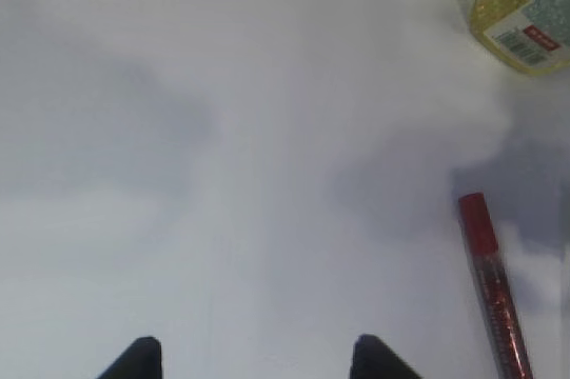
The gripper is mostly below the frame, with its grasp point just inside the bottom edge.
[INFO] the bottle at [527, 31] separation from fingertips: 232 millimeters
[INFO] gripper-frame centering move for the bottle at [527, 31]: right: 133 millimeters; up: 74 millimeters
